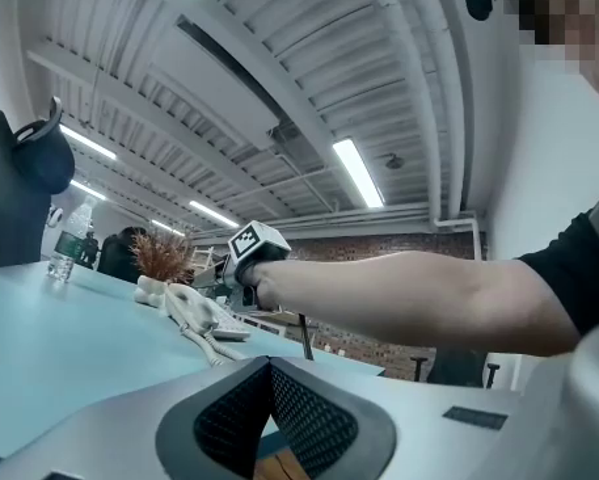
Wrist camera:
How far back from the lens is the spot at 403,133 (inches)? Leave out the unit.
87.9
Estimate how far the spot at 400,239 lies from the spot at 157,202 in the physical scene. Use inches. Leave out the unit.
217.1
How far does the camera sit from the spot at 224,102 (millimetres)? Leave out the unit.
1789
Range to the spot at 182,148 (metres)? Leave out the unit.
2.527
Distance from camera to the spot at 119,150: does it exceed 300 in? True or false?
False.
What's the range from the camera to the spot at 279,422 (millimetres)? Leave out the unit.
77
